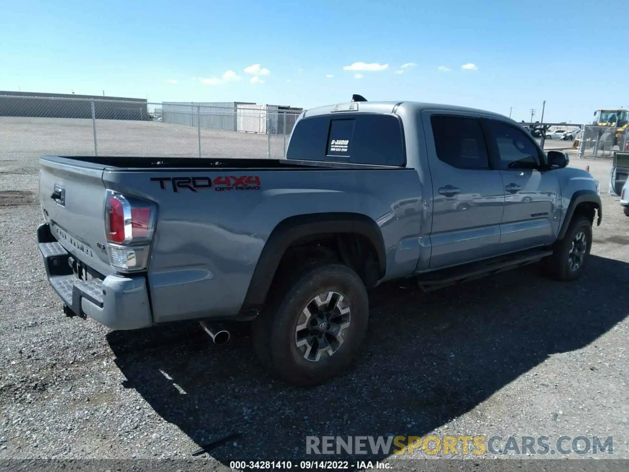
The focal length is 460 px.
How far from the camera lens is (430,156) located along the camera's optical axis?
12.9ft

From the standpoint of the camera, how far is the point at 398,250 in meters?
3.71

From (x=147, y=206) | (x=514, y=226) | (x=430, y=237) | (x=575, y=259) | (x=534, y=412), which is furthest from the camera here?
(x=575, y=259)

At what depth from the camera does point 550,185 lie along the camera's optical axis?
5.25m

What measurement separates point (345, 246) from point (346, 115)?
5.28 feet

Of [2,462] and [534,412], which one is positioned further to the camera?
[534,412]

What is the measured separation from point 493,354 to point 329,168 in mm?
2091

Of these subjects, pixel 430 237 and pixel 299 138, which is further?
pixel 299 138

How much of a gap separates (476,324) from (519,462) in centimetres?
192

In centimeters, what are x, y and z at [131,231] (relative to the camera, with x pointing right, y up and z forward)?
(-97, 3, 246)

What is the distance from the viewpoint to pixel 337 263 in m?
3.32

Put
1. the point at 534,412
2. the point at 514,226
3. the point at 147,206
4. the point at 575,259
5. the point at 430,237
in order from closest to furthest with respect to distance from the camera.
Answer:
the point at 147,206 < the point at 534,412 < the point at 430,237 < the point at 514,226 < the point at 575,259

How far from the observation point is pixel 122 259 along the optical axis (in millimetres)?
2512

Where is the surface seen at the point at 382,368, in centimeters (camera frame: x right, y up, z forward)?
(53, -103, 362)

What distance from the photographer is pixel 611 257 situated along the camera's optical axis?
723 centimetres

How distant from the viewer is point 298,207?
3.01m

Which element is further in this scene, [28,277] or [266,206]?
[28,277]

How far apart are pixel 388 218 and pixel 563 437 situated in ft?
5.99

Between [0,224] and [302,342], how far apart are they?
655cm

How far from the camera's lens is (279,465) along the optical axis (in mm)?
2561

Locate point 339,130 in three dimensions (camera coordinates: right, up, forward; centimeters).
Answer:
(25, 106, 468)

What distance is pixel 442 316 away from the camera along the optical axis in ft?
15.4

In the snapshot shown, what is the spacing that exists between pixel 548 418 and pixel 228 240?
7.85 feet
